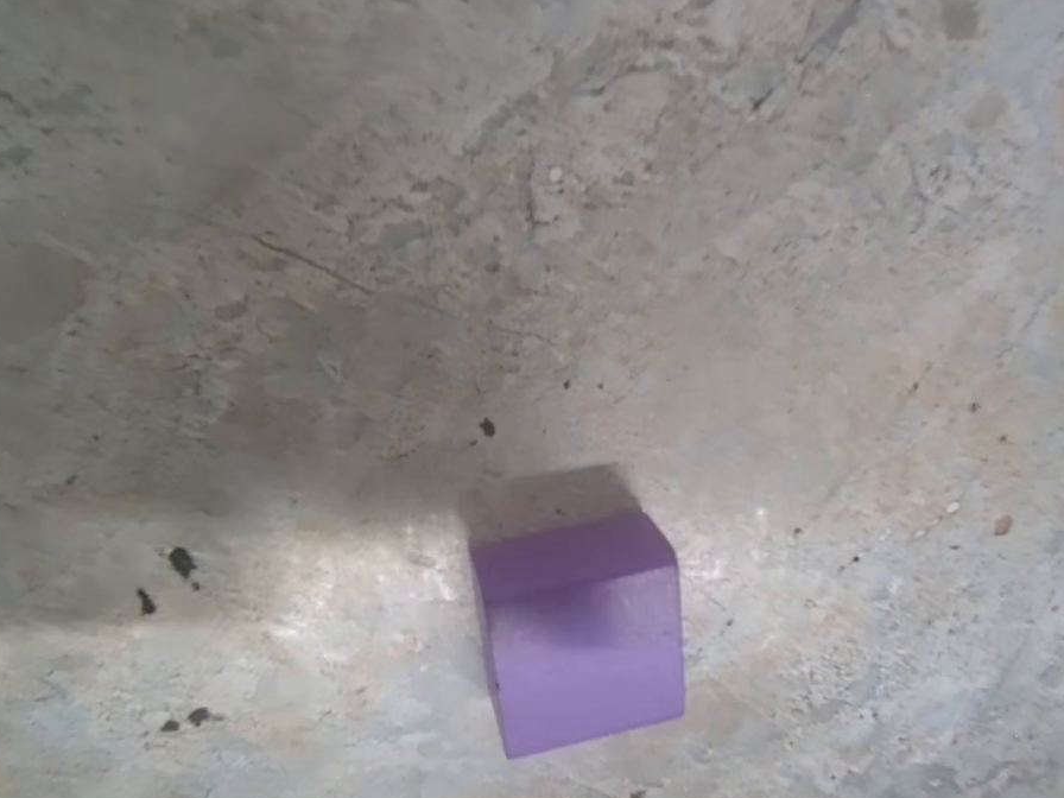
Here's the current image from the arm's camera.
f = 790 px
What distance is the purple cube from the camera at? Roughly 11.9 cm.
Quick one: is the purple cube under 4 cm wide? Yes.
